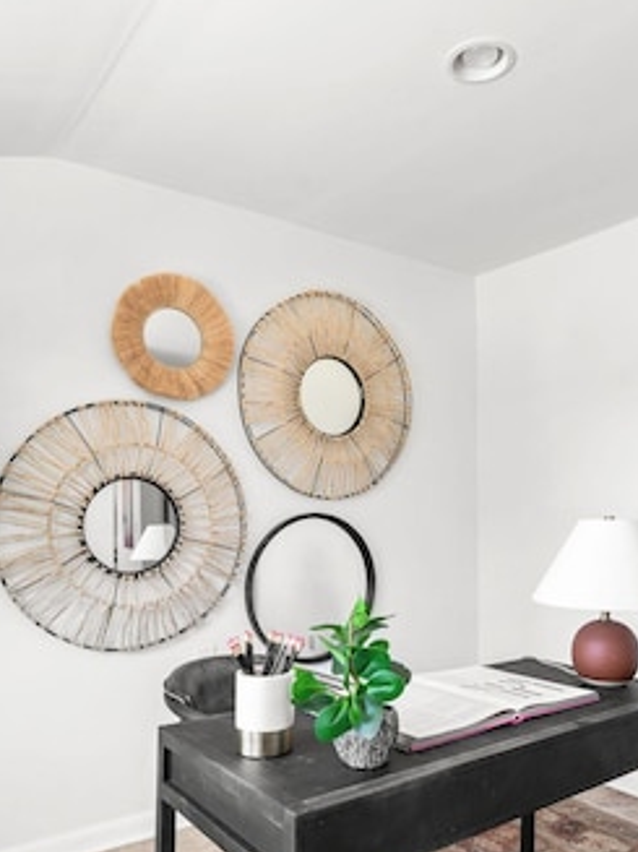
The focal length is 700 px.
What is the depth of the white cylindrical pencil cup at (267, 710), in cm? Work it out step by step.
Endpoints: (264, 674), (264, 760)
Actual span ≈ 15.6 cm
Apparent span = 760 - 674 = 86 px
Depth = focal length × actual span / apparent span = 700 × 15.6 / 86 = 127.0 cm
